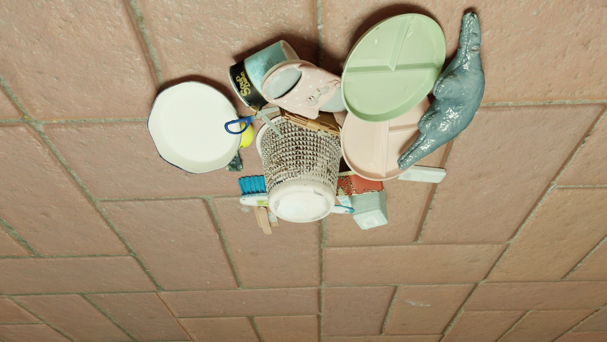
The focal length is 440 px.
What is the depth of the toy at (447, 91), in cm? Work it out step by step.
Opposite edges: (475, 12), (403, 170)
True span across the view ~ 35.7 cm
Span in the image = sqrt((475 - 403)**2 + (170 - 12)**2) = 174 px
Distance from the camera = focal length * true span / span in the image = 440 * 35.7 / 174 = 90.3 cm
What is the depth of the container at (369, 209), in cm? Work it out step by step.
Opposite edges: (366, 192), (372, 228)
True span across the view ~ 10.0 cm
Span in the image = sqrt((372 - 366)**2 + (228 - 192)**2) = 36 px
Distance from the camera = focal length * true span / span in the image = 440 * 10.0 / 36 = 122.2 cm
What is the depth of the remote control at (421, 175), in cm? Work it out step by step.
Opposite edges: (401, 173), (444, 177)
True span across the view ~ 11.7 cm
Span in the image = sqrt((444 - 401)**2 + (177 - 173)**2) = 43 px
Distance from the camera = focal length * true span / span in the image = 440 * 11.7 / 43 = 119.7 cm
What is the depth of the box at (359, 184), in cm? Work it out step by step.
Opposite edges: (337, 183), (382, 183)
True span across the view ~ 11.4 cm
Span in the image = 382 - 337 = 45 px
Distance from the camera = focal length * true span / span in the image = 440 * 11.4 / 45 = 111.5 cm
